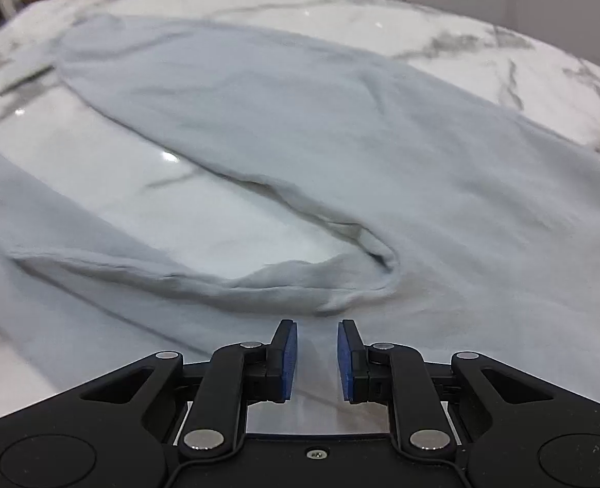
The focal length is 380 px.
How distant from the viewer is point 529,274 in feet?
0.67

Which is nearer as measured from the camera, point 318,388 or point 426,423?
point 426,423

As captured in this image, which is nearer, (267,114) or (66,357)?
(66,357)

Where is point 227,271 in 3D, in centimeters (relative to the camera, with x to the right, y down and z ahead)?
(-4.1, 1.6, 21.8)

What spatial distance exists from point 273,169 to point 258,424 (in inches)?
6.39

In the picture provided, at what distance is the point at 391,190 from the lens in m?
0.24

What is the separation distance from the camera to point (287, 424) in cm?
15.4

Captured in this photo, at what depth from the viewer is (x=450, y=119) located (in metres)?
0.27

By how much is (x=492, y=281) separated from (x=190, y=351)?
168 mm

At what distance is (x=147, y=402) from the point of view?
2.68 inches

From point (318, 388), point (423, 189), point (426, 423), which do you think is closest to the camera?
point (426, 423)

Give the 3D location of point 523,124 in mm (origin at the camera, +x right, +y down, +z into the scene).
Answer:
(184, -99, 269)

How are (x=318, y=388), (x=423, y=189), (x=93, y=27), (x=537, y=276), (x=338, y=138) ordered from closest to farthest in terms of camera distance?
1. (x=318, y=388)
2. (x=537, y=276)
3. (x=423, y=189)
4. (x=338, y=138)
5. (x=93, y=27)

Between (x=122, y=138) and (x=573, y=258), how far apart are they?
0.35 m

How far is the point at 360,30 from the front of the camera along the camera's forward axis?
1.146 ft

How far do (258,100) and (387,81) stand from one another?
11.0cm

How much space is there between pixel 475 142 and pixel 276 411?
0.752 feet

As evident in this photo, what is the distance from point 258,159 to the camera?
0.854 ft

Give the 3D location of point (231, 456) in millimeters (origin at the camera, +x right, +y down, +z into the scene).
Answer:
(-11, 34, 54)

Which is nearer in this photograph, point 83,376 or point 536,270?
point 83,376

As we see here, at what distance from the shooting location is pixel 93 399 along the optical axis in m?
0.07

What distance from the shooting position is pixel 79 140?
29.0 cm

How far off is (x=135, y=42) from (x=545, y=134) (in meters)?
0.43
